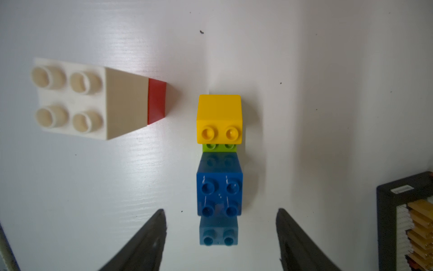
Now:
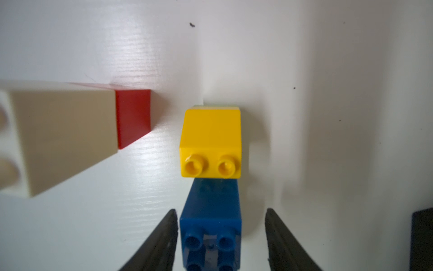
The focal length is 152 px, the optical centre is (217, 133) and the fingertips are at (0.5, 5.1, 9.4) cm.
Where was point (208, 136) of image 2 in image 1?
[216, 113]
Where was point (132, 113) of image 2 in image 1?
[155, 98]
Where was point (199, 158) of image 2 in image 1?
[211, 127]
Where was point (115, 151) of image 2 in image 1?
[145, 124]
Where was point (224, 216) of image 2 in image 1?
[230, 171]
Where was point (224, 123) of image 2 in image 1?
[228, 105]
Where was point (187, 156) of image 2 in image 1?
[202, 127]
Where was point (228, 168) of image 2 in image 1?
[232, 135]
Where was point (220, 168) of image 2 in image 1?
[227, 135]
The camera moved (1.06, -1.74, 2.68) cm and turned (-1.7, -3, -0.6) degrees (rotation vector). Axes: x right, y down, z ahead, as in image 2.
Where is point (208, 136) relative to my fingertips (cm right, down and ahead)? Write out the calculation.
Same point in image 1: (216, 113)
Lens distortion: small, but non-square pixels can throw off triangulation
Depth by eye ≈ 8.1 cm
Right of the camera = (x − centre x) × depth ÷ focal length = (208 − 217) × 8.1 ÷ 152 = -0.5 cm
Down from the camera = (y − centre y) × depth ÷ focal length = (136 − 133) × 8.1 ÷ 152 = 0.2 cm
Offset = (right, down, depth) − fingertips = (-0.5, 0.2, 8.1) − (0.5, 5.1, 9.4) = (-1.0, -4.9, -1.3) cm
Between the fingers? no
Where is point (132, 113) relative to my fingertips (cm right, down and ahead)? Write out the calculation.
Same point in image 1: (155, 98)
Lens distortion: small
Without the rotation = (155, 98) rotated by (1.7, 3, 0.6) degrees = (164, 93)
Shift in x = 164 − 132 = 32 px
Pixels from centre = 164 − 217 = -53 px
Depth = (focal length × move right − pixels from centre × move ahead) ÷ shift = (152 × 1.06 − (-53) × 2.68) ÷ 32 = (161.12 − (-142.04)) ÷ 32 = 303.16 ÷ 32 = 9.5 cm
Right of the camera = (x − centre x) × depth ÷ focal length = (132 − 217) × 9.5 ÷ 152 = -5.3 cm
Down from the camera = (y − centre y) × depth ÷ focal length = (113 − 133) × 9.5 ÷ 152 = -1.2 cm
Offset = (right, down, depth) − fingertips = (-5.3, -1.2, 9.5) − (0.5, 5.1, 9.4) = (-5.8, -6.3, 0.1) cm
Between the fingers? no
